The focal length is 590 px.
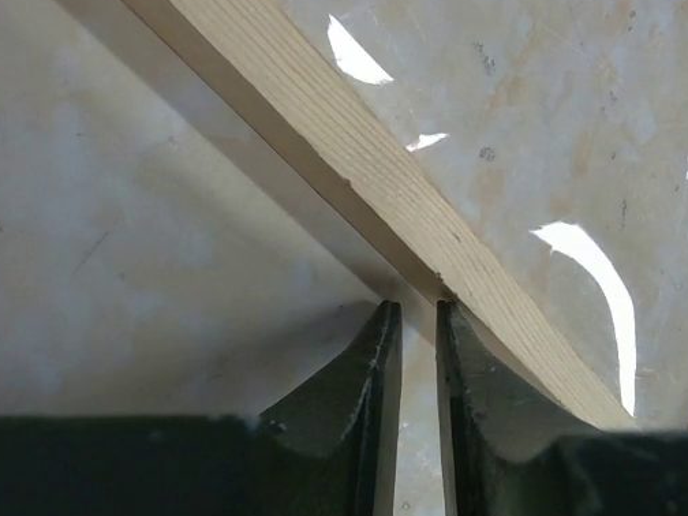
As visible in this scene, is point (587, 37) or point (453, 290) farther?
point (587, 37)

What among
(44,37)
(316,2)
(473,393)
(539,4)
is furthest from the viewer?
(539,4)

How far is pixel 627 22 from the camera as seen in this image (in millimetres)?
183

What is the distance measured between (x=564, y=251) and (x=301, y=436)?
0.14 m

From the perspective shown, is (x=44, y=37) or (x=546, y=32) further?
(x=546, y=32)

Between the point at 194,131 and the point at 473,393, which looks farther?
the point at 194,131

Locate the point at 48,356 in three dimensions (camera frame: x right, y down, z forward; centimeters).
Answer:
(-5.5, 1.8, 11.8)

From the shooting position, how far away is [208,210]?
12.8cm

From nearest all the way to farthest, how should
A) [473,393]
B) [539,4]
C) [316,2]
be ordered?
1. [473,393]
2. [316,2]
3. [539,4]

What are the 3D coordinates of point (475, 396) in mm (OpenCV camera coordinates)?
(20, 21, 87)

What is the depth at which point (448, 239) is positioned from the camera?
0.14 m

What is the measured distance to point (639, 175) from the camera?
0.20 metres

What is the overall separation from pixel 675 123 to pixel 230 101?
0.17 metres

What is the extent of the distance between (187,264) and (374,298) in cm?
4.8

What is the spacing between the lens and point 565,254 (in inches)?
7.30

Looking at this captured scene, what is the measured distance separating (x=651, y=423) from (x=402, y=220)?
0.17 metres

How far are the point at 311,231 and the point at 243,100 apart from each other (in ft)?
0.12

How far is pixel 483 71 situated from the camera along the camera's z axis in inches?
6.18

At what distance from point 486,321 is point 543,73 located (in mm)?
78

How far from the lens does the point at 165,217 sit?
0.12 metres

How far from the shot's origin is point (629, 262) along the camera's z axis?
8.03 inches

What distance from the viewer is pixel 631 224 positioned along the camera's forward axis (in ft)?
0.66

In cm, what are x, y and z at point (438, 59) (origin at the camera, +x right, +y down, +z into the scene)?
(2.5, -5.1, 14.9)
